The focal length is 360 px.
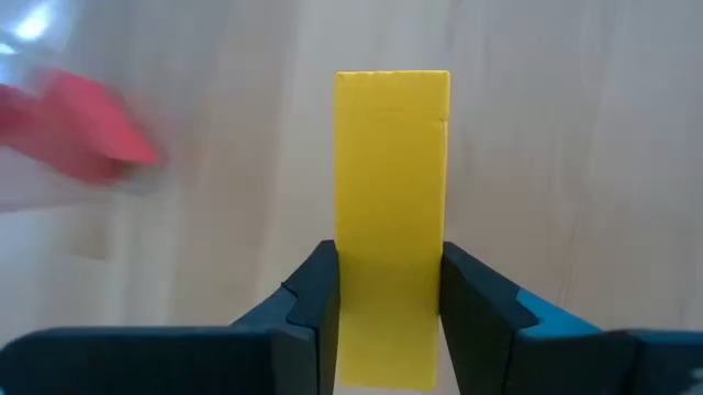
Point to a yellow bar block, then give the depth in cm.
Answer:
(392, 165), 9.4 cm

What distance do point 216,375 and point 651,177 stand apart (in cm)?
19.1

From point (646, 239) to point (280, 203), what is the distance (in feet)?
0.565

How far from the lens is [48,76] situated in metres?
0.212

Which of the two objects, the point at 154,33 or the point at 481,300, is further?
the point at 154,33

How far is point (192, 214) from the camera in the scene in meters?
0.196

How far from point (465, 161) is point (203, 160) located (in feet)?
0.454

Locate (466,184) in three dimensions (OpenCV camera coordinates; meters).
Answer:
(0.054, -0.007, 0.170)

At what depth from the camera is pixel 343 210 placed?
0.319 ft

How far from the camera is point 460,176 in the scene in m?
0.171

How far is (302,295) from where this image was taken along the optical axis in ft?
0.236

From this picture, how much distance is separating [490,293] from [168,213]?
18.4 centimetres

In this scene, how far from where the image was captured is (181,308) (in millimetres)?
197

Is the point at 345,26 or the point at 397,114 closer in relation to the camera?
the point at 397,114

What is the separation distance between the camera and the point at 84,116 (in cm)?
18.8

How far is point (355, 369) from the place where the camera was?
0.337ft

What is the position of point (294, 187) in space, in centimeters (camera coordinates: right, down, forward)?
(-3.1, -0.7, 18.6)
